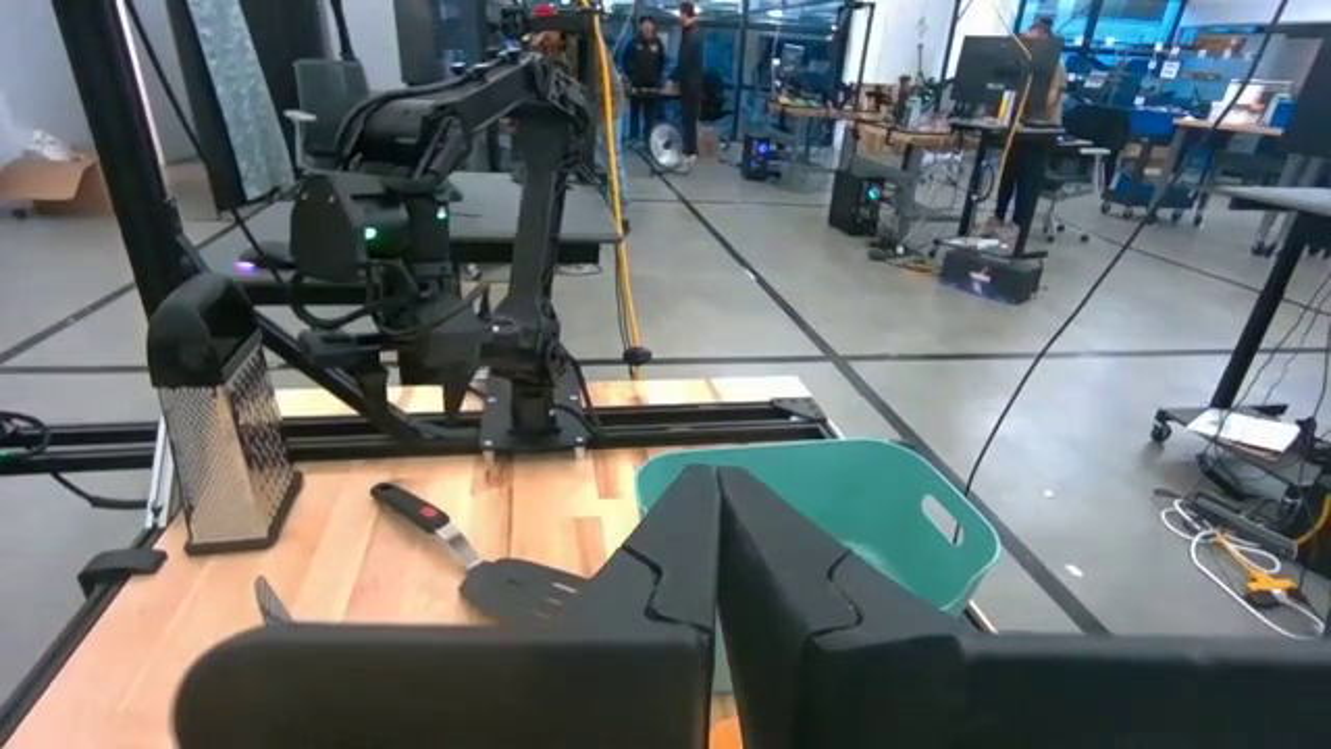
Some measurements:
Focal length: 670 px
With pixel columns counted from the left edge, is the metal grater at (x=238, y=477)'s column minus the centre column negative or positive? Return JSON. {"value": "negative"}
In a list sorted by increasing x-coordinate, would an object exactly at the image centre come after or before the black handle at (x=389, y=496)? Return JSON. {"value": "after"}
